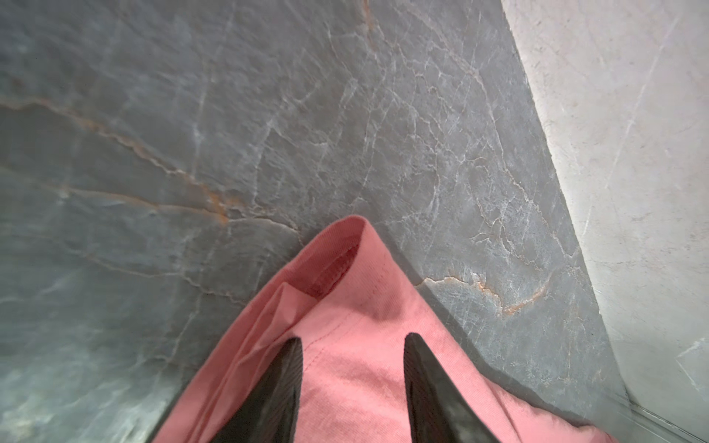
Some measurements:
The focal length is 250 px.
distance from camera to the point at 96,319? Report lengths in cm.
The z-distance from the camera to the point at 96,319 is 6.9cm.

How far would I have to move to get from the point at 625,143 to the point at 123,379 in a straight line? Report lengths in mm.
The Euclidean distance from the point at 625,143 to the point at 123,379 measures 312mm.

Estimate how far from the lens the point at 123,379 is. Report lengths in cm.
The estimated depth of the point at 123,379 from the camera is 7.4cm.

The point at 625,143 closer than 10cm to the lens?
No

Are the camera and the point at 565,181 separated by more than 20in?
No

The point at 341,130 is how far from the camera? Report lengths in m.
Along the camera's viewing axis, the point at 341,130 is 0.100m out.

